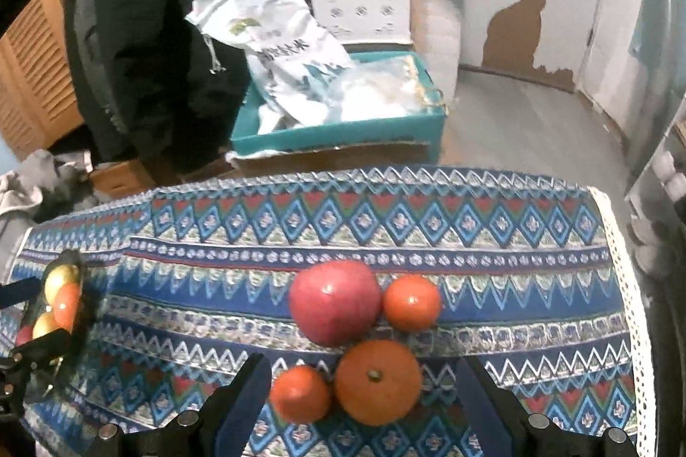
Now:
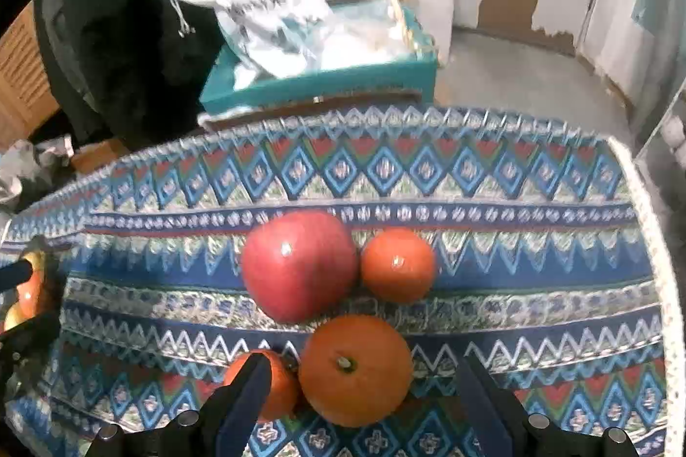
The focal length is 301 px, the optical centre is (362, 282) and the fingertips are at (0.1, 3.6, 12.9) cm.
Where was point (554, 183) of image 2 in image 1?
[539, 232]
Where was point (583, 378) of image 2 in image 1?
[559, 392]
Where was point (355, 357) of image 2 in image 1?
[382, 372]
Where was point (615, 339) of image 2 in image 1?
[587, 361]
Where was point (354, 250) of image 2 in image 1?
[379, 291]
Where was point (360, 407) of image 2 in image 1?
[383, 412]
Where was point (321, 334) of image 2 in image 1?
[349, 354]
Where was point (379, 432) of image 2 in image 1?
[394, 433]
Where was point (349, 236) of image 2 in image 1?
[375, 280]
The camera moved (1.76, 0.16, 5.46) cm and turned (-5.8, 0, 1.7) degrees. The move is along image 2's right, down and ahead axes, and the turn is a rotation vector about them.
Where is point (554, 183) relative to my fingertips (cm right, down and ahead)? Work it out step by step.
In image 1: (539, 232)
Lens distortion: too large to triangulate
Depth by eye ≈ 21.4 cm
Right of the camera ≈ 16.8 cm
Down from the camera ≈ -8.7 cm
From the fingertips = (right, down, depth) − fingertips = (16.8, -8.7, 21.4) − (0.1, 3.6, 12.9) = (16.7, -12.3, 8.5) cm
Between the fingers? no
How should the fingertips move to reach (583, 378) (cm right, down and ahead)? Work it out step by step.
In image 1: (559, 392)
Lens distortion: too large to triangulate
Depth by eye ≈ 16.3 cm
Right of the camera ≈ 15.7 cm
Down from the camera ≈ 6.9 cm
From the fingertips = (right, down, depth) − fingertips = (15.7, 6.9, 16.3) − (0.1, 3.6, 12.9) = (15.6, 3.3, 3.4) cm
Between the fingers? no
